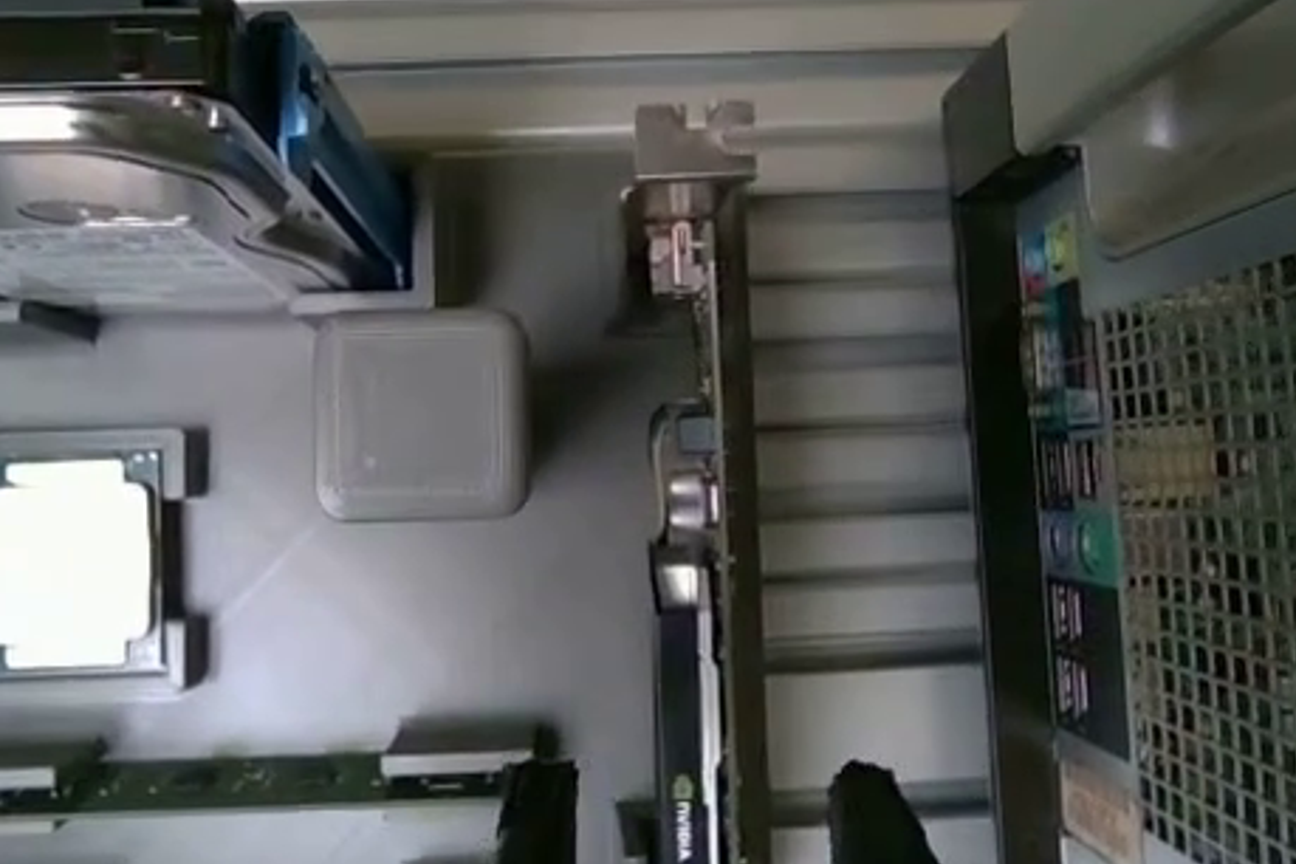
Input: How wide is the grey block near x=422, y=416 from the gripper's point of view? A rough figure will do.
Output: 3 cm
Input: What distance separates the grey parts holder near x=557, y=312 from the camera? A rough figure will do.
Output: 29 cm
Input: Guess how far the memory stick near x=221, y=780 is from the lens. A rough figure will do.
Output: 27 cm
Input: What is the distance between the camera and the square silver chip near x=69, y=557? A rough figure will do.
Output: 27 cm
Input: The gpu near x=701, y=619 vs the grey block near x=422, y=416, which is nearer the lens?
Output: The grey block
